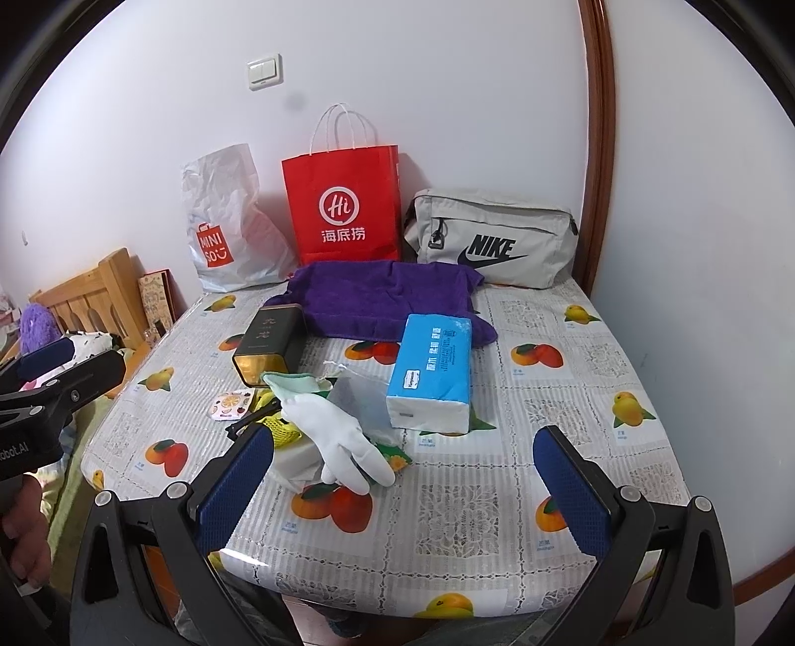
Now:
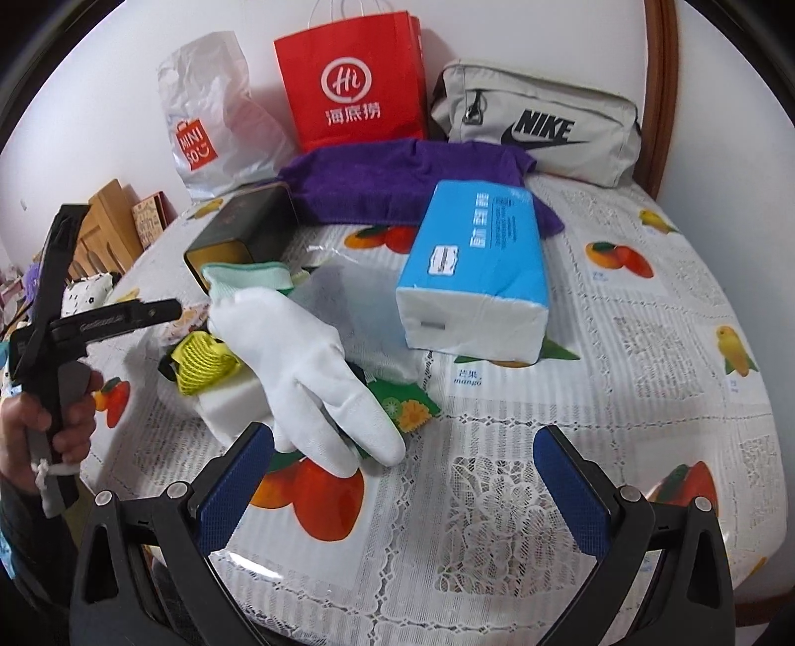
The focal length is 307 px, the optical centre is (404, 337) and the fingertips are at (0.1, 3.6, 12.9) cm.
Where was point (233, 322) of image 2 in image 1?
[300, 414]
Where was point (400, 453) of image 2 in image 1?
[393, 482]
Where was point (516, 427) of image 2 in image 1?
[455, 468]
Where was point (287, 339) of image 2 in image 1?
[331, 423]
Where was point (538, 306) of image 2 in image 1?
[462, 404]
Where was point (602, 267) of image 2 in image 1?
[522, 365]
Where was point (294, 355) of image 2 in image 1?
[336, 432]
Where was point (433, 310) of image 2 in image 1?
[406, 408]
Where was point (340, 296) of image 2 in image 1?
[352, 398]
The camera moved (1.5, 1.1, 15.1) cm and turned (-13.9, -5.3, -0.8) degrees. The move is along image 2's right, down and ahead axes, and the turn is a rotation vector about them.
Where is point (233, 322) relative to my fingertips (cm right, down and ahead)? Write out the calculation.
Match in image 1: (300, 414)
Lens distortion: too large to triangulate
Depth ≈ 14.1 cm
Right of the camera ≈ -8.8 cm
Down from the camera ≈ -0.8 cm
Offset = (right, down, depth) − fingertips = (-8.8, -0.8, 14.1) − (0.1, 3.6, 12.9) = (-8.9, -4.4, 1.2) cm
Between the fingers? no
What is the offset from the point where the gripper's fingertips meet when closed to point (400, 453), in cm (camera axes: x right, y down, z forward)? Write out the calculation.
Match in image 1: (393, 482)
Lens distortion: too large to triangulate
Depth ≈ 13.3 cm
Right of the camera ≈ -0.2 cm
Down from the camera ≈ 5.3 cm
Offset = (right, down, depth) − fingertips = (-0.2, 5.3, 13.3) − (0.1, 3.6, 12.9) = (-0.3, 1.7, 0.4) cm
Between the fingers? maybe
